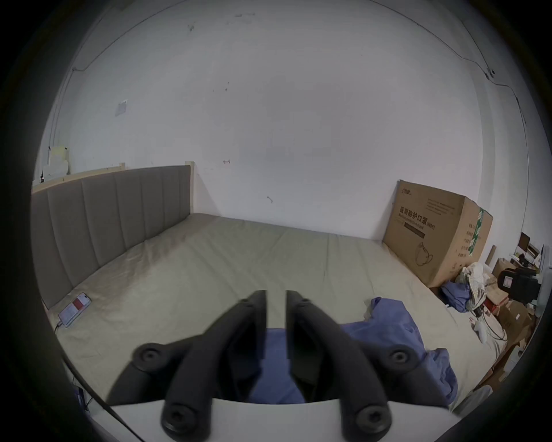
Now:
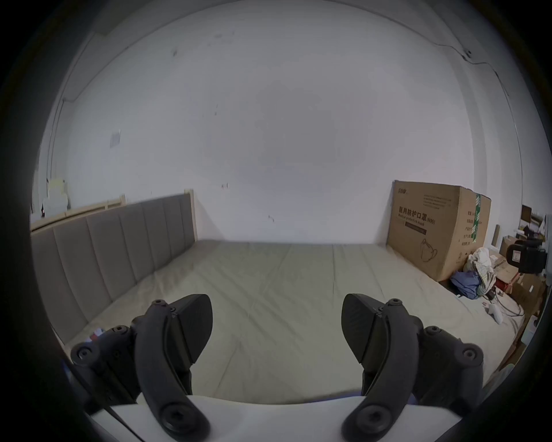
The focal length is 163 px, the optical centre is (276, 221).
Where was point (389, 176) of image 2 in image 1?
[394, 177]
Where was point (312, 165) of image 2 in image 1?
[318, 151]
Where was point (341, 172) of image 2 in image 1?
[347, 162]
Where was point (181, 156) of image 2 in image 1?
[186, 127]
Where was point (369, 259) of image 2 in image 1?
[363, 254]
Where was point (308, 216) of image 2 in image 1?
[307, 202]
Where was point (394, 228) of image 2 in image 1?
[392, 227]
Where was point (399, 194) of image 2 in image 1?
[402, 194]
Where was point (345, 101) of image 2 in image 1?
[360, 92]
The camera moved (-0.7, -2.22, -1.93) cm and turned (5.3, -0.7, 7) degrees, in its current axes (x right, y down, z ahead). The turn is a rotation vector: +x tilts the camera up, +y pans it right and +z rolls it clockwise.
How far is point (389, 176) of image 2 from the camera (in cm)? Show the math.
Match in image 1: (394, 177)
Lens distortion: too large to triangulate
Depth by eye: about 101.4 cm
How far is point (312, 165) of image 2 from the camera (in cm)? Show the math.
Match in image 1: (318, 151)
Lens distortion: too large to triangulate
Depth by eye: about 103.8 cm
